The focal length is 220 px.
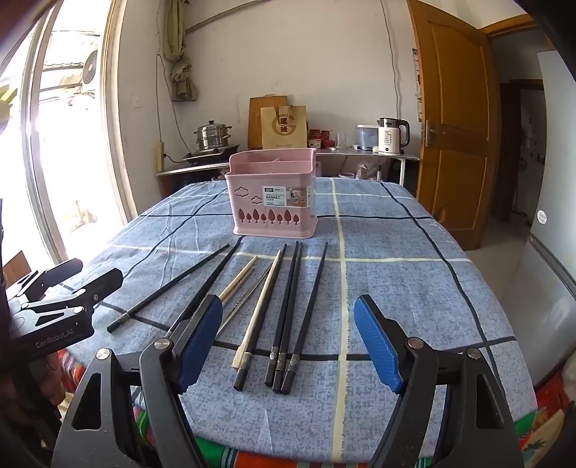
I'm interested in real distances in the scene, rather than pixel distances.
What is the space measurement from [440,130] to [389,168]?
56.2cm

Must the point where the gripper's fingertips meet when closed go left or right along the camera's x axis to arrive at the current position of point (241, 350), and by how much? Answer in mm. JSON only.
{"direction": "left", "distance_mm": 42}

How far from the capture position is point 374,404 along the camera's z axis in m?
0.13

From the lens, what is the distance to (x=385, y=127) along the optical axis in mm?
1110

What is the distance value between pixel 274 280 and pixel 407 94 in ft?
6.11

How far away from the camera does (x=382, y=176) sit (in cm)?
154.1

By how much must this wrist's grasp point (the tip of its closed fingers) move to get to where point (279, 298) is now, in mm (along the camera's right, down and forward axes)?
(-9, 29, 119)

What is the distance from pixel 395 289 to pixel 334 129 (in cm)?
161.6

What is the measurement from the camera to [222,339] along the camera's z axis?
0.20 m

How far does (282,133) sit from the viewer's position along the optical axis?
1.39 metres

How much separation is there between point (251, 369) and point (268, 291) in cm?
10.2

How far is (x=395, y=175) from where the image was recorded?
1.46 meters

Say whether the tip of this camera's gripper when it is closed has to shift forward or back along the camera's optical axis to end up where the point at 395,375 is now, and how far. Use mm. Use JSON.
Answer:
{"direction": "back", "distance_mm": 70}

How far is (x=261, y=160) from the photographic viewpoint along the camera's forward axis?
41.1cm

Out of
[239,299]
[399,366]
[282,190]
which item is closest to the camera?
[399,366]

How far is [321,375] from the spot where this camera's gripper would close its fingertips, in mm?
84

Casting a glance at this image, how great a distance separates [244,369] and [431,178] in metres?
1.52

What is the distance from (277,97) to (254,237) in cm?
155.5

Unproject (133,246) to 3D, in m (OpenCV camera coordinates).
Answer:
(-0.317, 0.009, 0.380)

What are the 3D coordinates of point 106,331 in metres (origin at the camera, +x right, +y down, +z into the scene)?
(-0.221, 0.110, 0.188)

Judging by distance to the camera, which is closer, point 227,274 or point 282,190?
point 227,274

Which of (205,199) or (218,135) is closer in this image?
(205,199)

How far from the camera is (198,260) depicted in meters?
0.32

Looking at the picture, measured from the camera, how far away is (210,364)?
0.17 m

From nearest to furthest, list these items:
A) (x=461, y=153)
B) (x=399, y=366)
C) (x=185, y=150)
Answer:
(x=399, y=366) → (x=461, y=153) → (x=185, y=150)

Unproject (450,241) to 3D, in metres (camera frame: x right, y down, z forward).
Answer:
(0.289, 0.000, 0.312)

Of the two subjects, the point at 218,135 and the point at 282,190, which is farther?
the point at 218,135
